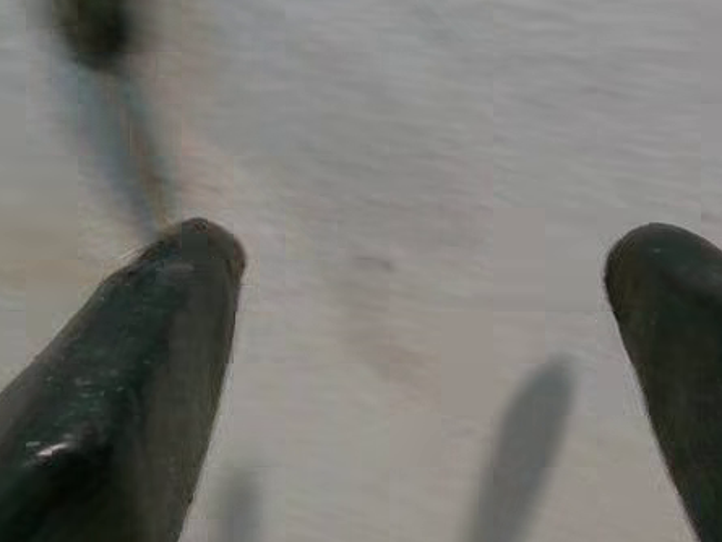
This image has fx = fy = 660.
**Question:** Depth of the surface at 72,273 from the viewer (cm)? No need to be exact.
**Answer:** 16 centimetres

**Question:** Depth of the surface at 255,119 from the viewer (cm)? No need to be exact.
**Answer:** 14 centimetres

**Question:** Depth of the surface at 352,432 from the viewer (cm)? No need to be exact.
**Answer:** 17 centimetres

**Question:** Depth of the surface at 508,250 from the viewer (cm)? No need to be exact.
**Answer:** 14 centimetres

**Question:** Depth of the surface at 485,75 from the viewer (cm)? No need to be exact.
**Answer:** 12 centimetres

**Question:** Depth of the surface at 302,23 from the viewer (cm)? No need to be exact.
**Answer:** 12 centimetres

